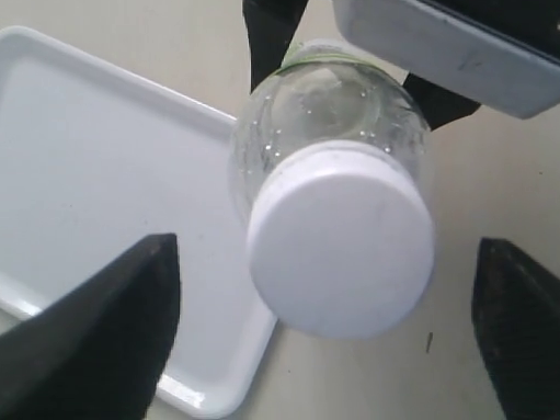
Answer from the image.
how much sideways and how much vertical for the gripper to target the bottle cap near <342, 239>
Right: 0.2 centimetres, up: 1.3 centimetres.
